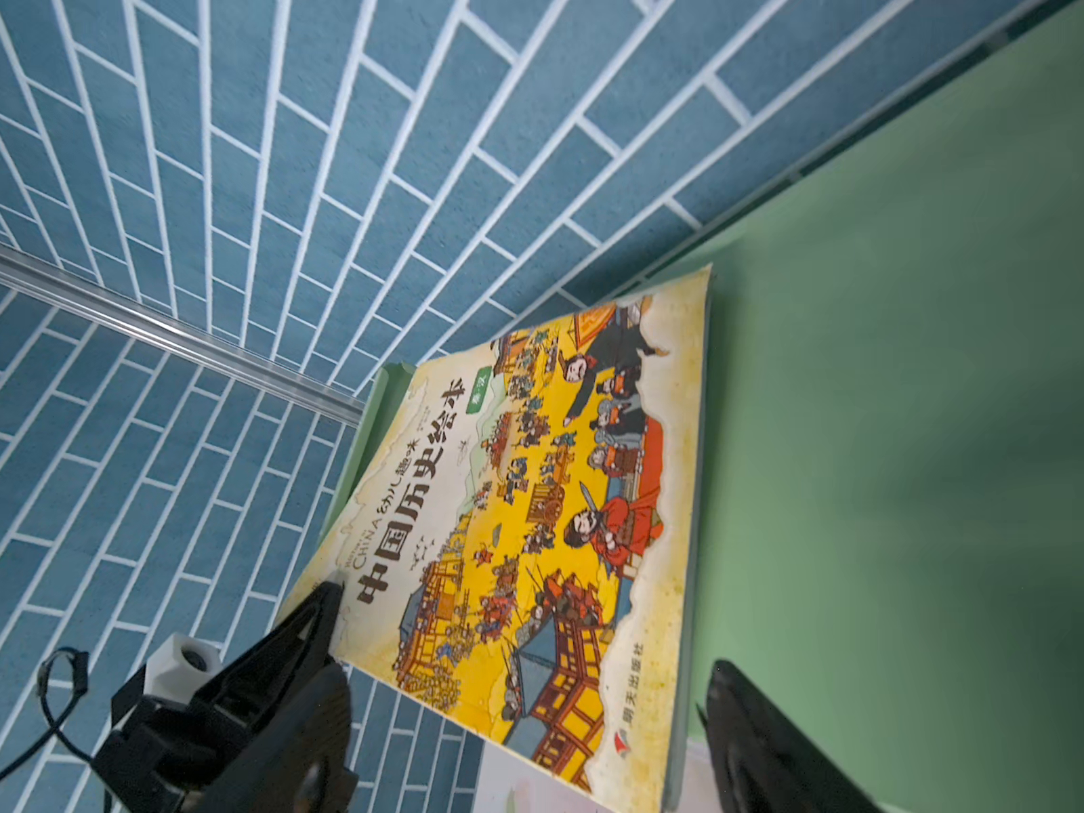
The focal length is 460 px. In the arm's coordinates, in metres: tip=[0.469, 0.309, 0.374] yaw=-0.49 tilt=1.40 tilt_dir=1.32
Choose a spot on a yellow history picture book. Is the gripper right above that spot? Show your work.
Yellow history picture book: pixel (505, 549)
Going straight down, the gripper lands at: (755, 748)
Gap right in the picture ≈ -0.077 m
Gap up in the picture ≈ 0.088 m
Picture right, in the arm's axes = (cos(yaw), sin(yaw)) = (cos(-0.49), sin(-0.49)) = (0.882, -0.471)
Picture up, in the arm's axes = (-sin(yaw), cos(yaw)) = (0.471, 0.882)
Move = gap right * picture right + gap up * picture up = -0.077 * (0.882, -0.471) + 0.088 * (0.471, 0.882) = (-0.026, 0.114) m
Target = tip + move = (0.469, 0.309) + (-0.026, 0.114) = (0.443, 0.423) m
Distance to move = sqrt((-0.026)^2 + 0.114^2) = 0.117 m
Lined up (within 0.02 m)? 0.117 >= 0.02, so no
